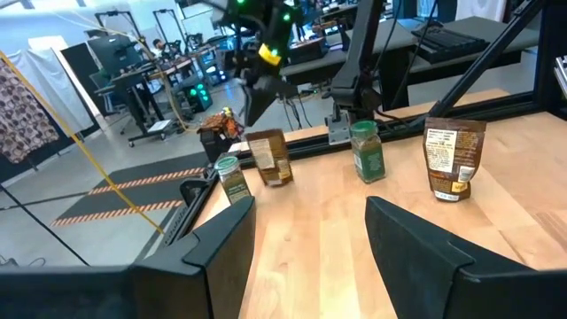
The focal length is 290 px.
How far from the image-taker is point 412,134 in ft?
2.068

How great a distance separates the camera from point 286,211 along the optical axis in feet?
1.721

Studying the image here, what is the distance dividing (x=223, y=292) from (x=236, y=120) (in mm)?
2862

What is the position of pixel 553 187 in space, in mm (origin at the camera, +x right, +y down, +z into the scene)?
(378, 35, 401)

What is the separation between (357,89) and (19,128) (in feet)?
18.886

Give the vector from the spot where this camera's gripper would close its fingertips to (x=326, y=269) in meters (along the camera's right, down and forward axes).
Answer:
(0.045, 0.126, 0.278)

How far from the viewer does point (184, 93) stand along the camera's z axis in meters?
4.606

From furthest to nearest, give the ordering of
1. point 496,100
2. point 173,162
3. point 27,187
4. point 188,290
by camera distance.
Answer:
point 27,187 → point 173,162 → point 496,100 → point 188,290

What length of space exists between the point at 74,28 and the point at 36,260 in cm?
404.2

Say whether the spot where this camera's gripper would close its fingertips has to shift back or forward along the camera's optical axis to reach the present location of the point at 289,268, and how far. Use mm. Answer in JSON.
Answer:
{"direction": "forward", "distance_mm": 298}

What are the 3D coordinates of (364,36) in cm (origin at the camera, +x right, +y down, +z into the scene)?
(16.2, -25.9, 58.9)

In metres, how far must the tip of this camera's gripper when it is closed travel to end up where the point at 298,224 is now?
0.384

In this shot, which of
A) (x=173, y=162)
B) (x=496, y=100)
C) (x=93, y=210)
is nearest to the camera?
(x=496, y=100)

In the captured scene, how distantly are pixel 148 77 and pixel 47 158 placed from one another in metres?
2.510

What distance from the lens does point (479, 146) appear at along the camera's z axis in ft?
1.272

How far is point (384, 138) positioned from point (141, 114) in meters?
4.441

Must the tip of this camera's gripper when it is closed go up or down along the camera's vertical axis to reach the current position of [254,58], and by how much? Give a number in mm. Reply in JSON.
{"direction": "up", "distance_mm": 191}

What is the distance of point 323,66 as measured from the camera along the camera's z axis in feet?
3.013

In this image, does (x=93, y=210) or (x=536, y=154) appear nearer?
(x=536, y=154)

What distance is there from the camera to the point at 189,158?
3.176m

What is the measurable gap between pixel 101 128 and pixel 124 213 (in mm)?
3648

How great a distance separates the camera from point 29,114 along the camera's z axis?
462.2 centimetres

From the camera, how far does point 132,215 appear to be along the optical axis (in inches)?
94.80

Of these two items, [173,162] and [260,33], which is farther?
[173,162]

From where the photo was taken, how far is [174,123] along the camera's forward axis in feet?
14.260

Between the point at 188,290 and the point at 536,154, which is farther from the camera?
the point at 536,154

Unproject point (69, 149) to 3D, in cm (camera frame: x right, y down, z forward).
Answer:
(-389.6, -24.0, 512.0)
